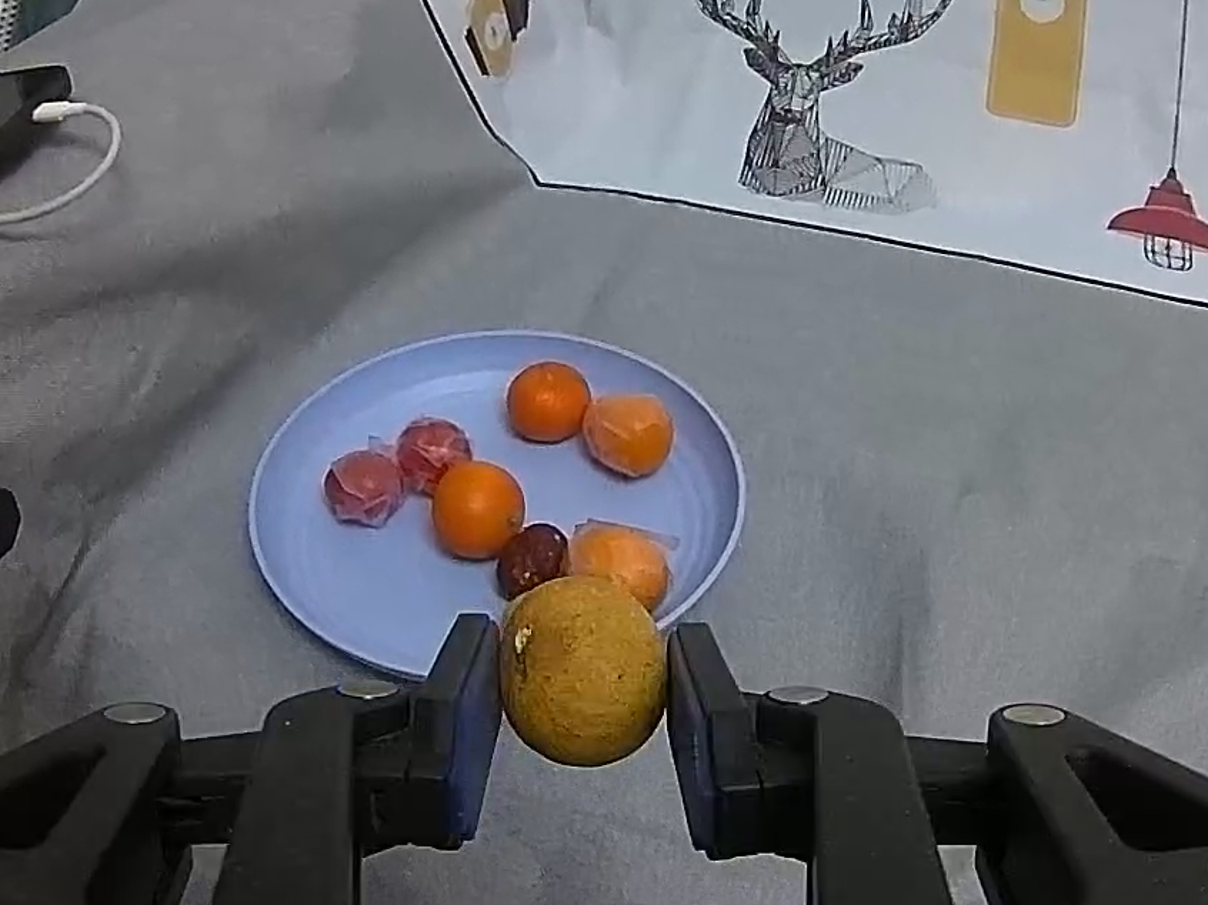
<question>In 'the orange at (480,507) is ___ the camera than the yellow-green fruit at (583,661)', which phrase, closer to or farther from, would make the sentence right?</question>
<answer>farther from</answer>
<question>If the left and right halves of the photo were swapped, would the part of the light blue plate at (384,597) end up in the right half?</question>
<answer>yes</answer>
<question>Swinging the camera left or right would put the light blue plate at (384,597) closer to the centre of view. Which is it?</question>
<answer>left</answer>
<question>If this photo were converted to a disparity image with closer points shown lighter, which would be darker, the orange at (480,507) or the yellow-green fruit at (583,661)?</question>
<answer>the orange</answer>
